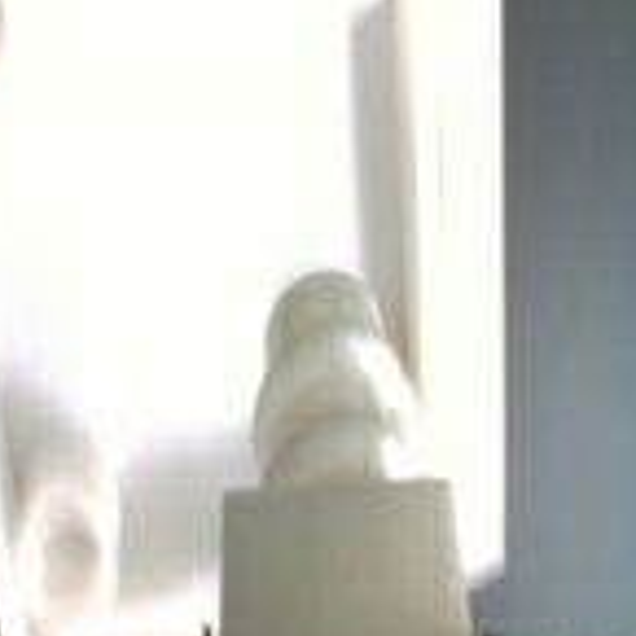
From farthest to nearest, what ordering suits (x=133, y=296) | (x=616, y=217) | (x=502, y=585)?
(x=502, y=585)
(x=616, y=217)
(x=133, y=296)

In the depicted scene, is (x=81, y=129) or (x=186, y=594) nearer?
(x=81, y=129)

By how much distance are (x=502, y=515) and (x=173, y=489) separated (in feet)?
0.487

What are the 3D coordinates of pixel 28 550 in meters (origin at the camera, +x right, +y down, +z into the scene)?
(-0.102, 0.046, 0.243)

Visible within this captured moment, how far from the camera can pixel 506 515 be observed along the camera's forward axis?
31.8 cm

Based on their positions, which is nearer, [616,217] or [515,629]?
[616,217]

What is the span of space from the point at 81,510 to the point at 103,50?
0.092 meters

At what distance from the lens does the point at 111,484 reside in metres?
0.271

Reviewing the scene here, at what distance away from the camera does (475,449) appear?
10.58 inches

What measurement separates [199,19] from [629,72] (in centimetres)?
16.7

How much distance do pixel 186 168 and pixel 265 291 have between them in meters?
0.040

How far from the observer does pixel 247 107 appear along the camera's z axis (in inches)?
9.64

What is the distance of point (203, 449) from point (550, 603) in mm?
177

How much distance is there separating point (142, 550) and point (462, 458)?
0.403ft

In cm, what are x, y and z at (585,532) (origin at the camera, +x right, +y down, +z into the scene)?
(12.6, 5.7, 33.1)

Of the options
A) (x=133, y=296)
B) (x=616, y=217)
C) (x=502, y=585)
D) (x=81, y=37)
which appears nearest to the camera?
(x=81, y=37)

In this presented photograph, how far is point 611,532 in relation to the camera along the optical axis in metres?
0.334

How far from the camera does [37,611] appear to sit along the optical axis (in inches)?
9.76

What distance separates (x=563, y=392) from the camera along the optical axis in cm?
30.8

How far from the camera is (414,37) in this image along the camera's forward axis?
232 millimetres

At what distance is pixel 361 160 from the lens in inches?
10.16

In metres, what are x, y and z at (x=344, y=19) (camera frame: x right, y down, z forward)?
(0.009, -0.059, 0.245)

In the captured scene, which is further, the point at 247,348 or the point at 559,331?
the point at 559,331
